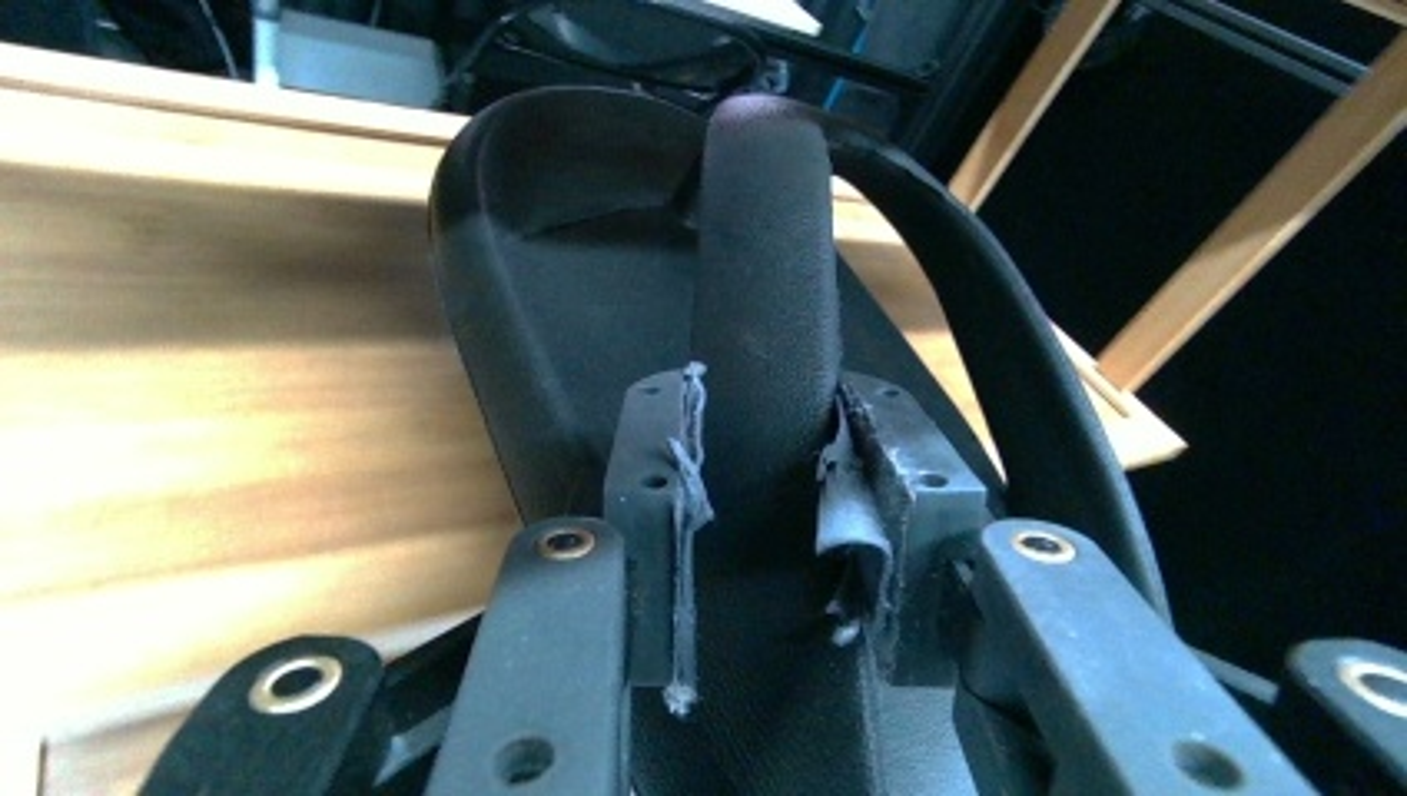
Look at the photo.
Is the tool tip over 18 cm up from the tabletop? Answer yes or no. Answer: no
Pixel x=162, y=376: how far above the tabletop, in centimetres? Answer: 0.0 cm
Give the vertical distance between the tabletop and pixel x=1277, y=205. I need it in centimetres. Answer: 11.3 cm
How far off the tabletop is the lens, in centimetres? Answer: 14.4 cm
